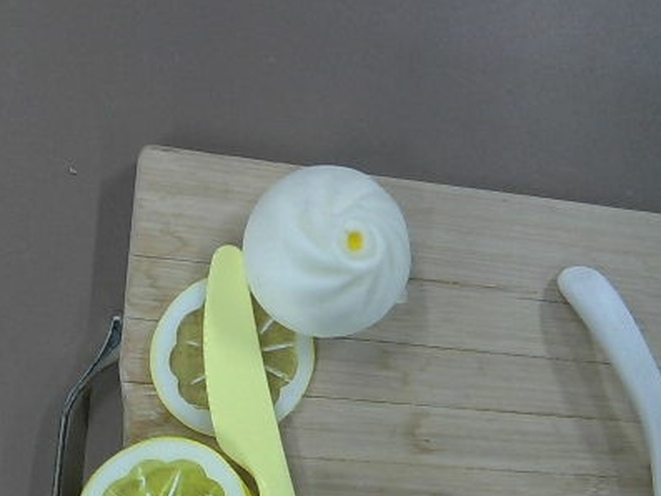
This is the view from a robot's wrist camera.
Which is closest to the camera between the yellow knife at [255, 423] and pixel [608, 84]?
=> the yellow knife at [255, 423]
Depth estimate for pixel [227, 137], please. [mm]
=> 297 mm
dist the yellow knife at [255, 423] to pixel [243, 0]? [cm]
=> 16.2 cm
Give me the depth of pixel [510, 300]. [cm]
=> 30.5 cm
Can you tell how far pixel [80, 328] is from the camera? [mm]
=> 272 mm
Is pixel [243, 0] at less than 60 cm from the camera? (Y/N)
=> Y
